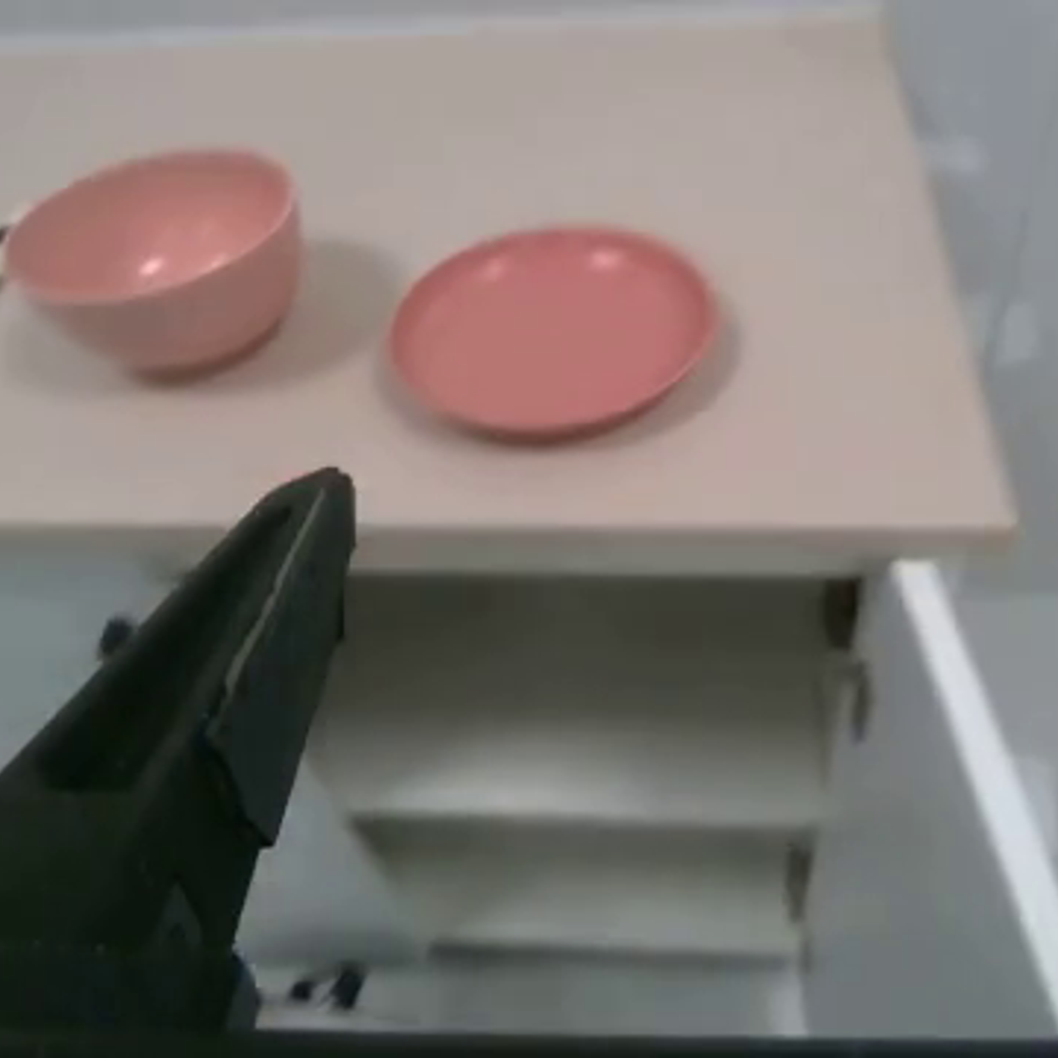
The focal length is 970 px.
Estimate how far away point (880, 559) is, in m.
0.440
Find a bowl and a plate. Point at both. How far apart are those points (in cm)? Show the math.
Bowl: at (157, 254), depth ≈ 54.5 cm
Plate: at (553, 327), depth ≈ 52.6 cm
Gap in the image plane ≈ 23.1 cm
Depth gap = 54.5 - 52.6 = 1.9 cm
Total distance = √(gap in the image plane² + depth gap²) = √(23.1² + 1.9²) = 23.2 cm
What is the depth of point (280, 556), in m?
0.106
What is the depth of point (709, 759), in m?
0.748
